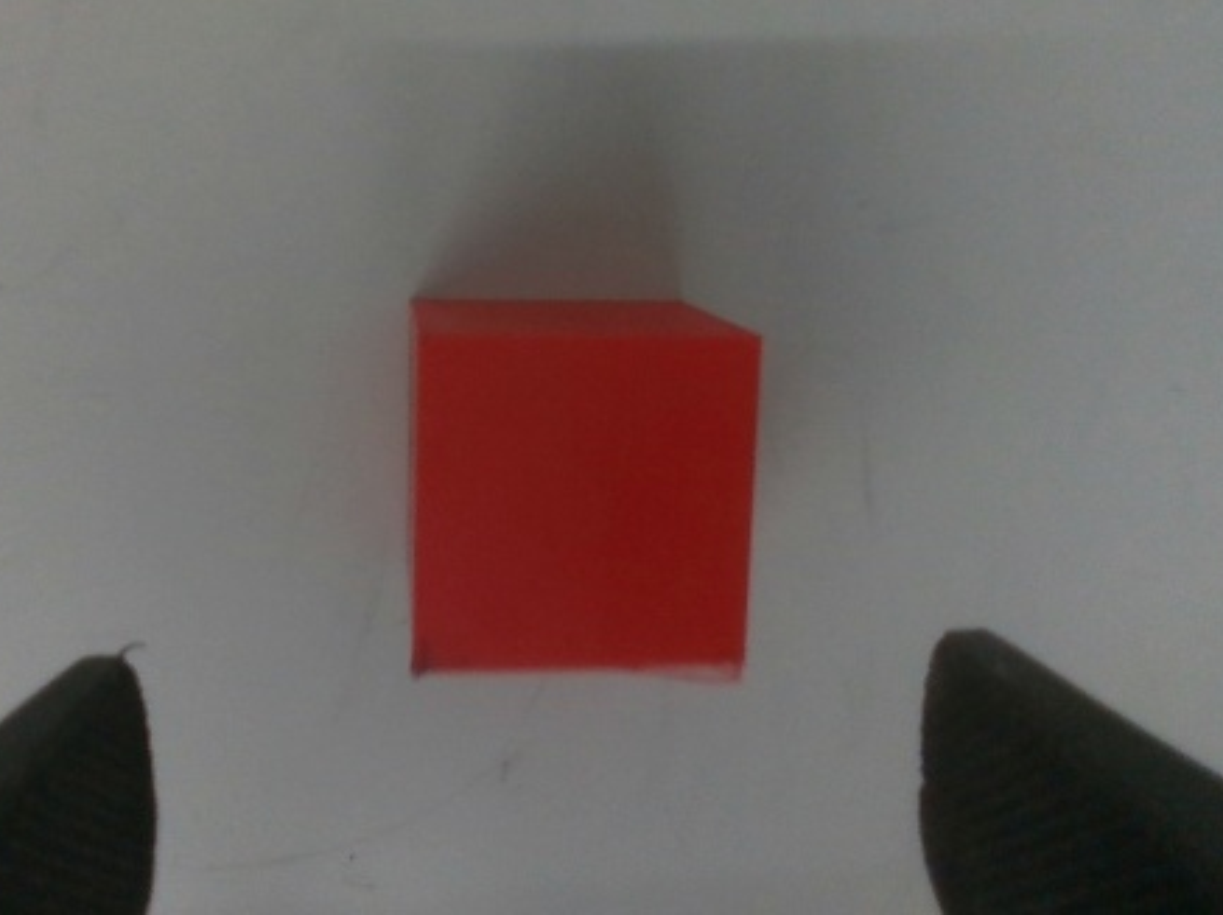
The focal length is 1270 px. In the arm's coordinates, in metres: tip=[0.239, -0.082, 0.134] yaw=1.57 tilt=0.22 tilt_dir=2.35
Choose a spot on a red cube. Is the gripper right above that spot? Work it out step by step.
Red cube: at (580, 482)
Where the gripper would land: (464, 564)
Offset right in the image ≈ 0.016 m
Offset up in the image ≈ 0.010 m
Image right, in the arm's axes = (cos(yaw), sin(yaw)) = (cos(1.57), sin(1.57)) = (0.001, 1.000)
Image up, in the arm's axes = (-sin(yaw), cos(yaw)) = (-1.000, 0.001)
Move = offset right · image right + offset up · image up = 0.016 · (0.001, 1.000) + 0.010 · (-1.000, 0.001) = (-0.010, 0.016) m
Goal = tip + move = (0.239, -0.082) + (-0.010, 0.016) = (0.229, -0.066) m
Distance to move = √((-0.010)² + 0.016²) = 0.019 m
Lined up (within 0.02 m)? 0.019 < 0.02, so yes
